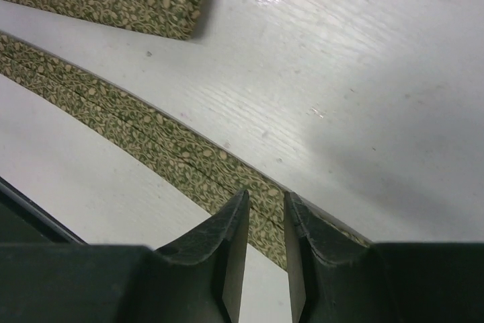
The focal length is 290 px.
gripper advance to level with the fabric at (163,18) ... 13.4 centimeters
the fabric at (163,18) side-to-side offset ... Left 7.5 centimeters
